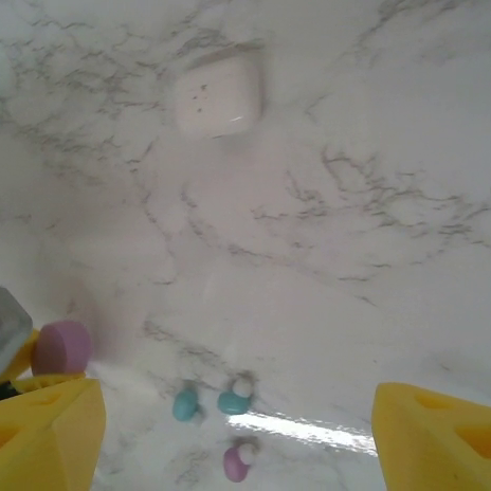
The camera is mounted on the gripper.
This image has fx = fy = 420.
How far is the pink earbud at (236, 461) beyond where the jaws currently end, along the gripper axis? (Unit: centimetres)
Moving straight along its axis, the tool tip reaches the level of the pink earbud at (236, 461) after 11.4 centimeters.

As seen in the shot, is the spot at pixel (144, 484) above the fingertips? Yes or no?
No.

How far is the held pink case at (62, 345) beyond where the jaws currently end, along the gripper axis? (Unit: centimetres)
Moving straight along its axis, the tool tip reaches the level of the held pink case at (62, 345) after 16.9 centimeters.

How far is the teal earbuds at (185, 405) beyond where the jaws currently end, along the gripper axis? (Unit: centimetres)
Moving straight along its axis, the tool tip reaches the level of the teal earbuds at (185, 405) after 13.9 centimeters.

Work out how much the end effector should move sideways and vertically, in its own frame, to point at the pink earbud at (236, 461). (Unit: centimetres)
To line the gripper up with the pink earbud at (236, 461) in its own frame, it should move 0.1 centimeters to the left and 17.8 centimeters down.

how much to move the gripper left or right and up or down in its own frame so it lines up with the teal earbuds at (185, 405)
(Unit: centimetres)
To line the gripper up with the teal earbuds at (185, 405) in its own frame, it should move 3.6 centimeters to the left and 15.5 centimeters down.

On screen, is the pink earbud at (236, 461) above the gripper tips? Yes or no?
No.

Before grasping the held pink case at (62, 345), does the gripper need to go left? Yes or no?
Yes.

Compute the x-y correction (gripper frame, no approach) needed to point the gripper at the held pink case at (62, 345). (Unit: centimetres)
The in-plane displacement from the gripper axis to the held pink case at (62, 345) amounts to 12.7 centimeters to the left and 12.8 centimeters down.

